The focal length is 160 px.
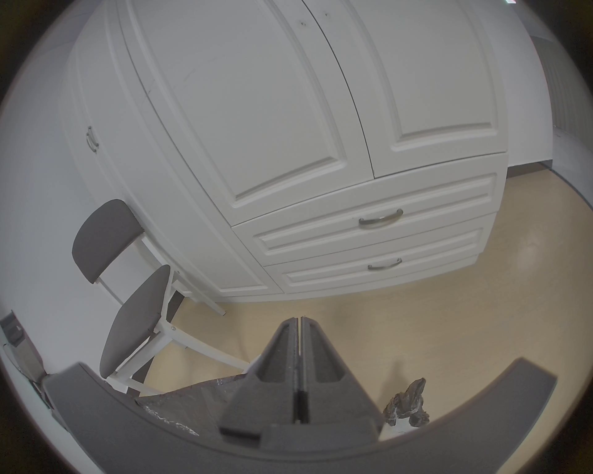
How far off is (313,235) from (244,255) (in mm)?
252

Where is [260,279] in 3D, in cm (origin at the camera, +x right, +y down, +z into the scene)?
(-14.0, 16.3, 60.8)

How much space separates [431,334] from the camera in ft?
1.174

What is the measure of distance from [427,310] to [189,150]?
33.33 inches

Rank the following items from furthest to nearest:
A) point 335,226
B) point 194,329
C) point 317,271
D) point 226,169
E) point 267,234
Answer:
1. point 194,329
2. point 317,271
3. point 267,234
4. point 335,226
5. point 226,169

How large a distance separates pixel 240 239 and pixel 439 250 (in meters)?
0.627

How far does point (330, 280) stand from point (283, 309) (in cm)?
28.4

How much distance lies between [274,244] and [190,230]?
0.304 m

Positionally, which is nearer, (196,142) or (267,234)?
(196,142)

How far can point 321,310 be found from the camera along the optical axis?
0.608 meters

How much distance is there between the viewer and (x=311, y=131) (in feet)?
0.886

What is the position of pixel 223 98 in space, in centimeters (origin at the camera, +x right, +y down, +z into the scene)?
(-14.4, -27.6, 23.7)

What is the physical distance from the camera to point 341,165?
11.98 inches

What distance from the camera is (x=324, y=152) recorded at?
29.3 centimetres

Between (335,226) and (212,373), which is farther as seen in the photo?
(212,373)

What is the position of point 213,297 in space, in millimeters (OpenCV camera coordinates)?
(-477, 343, 828)

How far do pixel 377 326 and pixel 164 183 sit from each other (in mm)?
821

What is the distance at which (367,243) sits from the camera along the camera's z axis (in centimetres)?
41.9

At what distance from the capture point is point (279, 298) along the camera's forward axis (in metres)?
0.702

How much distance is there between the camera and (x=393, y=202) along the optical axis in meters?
0.332

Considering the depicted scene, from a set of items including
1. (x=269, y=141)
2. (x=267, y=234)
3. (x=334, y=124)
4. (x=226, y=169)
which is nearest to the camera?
(x=334, y=124)

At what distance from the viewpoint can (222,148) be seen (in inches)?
12.13

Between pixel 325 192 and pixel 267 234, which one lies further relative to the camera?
pixel 267 234
